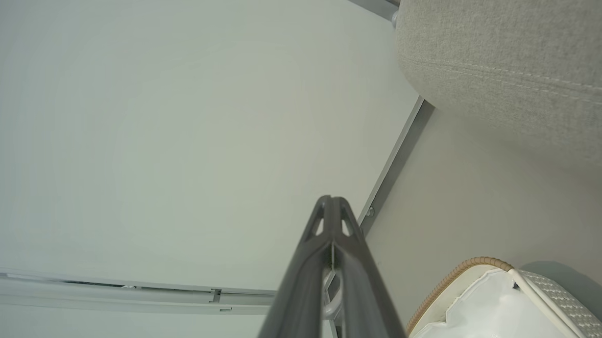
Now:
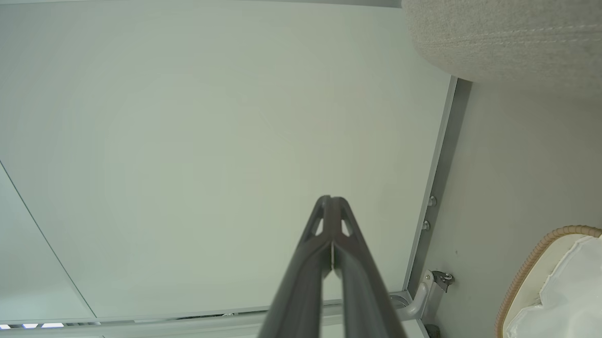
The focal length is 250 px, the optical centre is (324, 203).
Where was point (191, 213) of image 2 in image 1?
[109, 162]
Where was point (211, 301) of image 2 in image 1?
[111, 268]
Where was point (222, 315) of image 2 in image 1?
[122, 286]
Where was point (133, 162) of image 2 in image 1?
[49, 82]
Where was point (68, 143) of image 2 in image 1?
out of view
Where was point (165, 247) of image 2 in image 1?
[66, 194]
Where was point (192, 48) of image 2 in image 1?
out of view
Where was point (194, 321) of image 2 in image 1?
[84, 288]
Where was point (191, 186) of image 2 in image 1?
[117, 130]
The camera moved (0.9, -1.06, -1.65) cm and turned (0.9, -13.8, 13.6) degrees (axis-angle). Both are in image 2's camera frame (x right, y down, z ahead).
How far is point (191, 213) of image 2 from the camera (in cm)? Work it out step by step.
In image 1: (109, 162)
Lens distortion: too large to triangulate
Depth by eye ≈ 69.9 cm
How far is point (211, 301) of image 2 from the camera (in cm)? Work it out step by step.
In image 1: (111, 268)
Lens distortion: too large to triangulate
Depth by eye ≈ 86.0 cm
